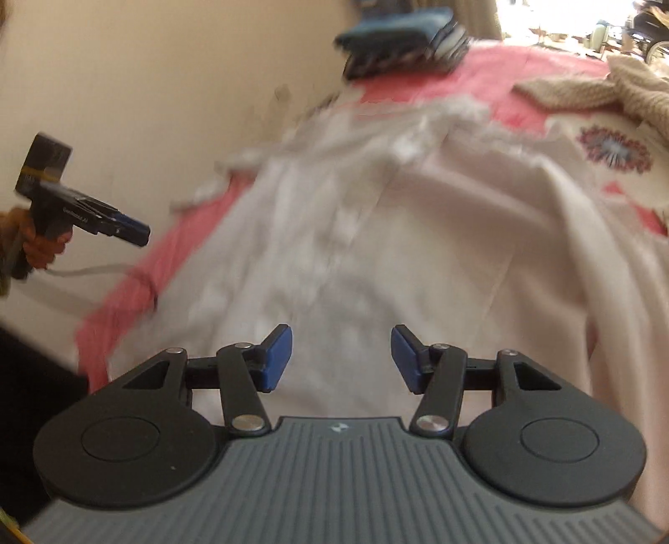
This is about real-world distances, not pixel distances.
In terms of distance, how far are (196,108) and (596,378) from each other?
1.288 m

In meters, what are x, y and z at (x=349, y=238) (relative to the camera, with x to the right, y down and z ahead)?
(0.010, -0.035, 0.328)

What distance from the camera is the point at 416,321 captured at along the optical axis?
0.244m

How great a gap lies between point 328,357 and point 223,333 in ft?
0.393

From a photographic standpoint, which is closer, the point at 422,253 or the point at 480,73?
the point at 422,253

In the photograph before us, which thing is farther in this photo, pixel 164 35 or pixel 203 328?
pixel 164 35

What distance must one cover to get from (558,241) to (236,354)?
26.3 cm

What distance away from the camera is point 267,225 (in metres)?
0.390

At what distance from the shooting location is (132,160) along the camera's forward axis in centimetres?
87.8

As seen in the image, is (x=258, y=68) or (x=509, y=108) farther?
(x=258, y=68)

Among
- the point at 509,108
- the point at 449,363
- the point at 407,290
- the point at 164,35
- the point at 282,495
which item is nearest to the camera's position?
the point at 282,495

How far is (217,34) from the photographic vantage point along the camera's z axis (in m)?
0.873

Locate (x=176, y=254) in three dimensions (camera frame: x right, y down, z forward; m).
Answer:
(-0.253, -0.027, 0.438)

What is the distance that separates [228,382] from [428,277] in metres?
0.217

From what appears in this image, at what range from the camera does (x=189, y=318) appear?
1.088 feet

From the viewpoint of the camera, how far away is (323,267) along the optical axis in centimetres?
31.4

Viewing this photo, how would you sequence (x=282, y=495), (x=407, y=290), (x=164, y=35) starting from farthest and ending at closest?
1. (x=164, y=35)
2. (x=407, y=290)
3. (x=282, y=495)

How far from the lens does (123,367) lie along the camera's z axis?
1.003 ft

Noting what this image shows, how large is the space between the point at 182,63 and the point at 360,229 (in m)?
1.066

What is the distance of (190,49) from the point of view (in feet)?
2.742

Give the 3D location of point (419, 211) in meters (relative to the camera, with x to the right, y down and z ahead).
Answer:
(0.083, -0.063, 0.315)

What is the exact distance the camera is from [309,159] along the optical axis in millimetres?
455

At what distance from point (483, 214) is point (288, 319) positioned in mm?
215
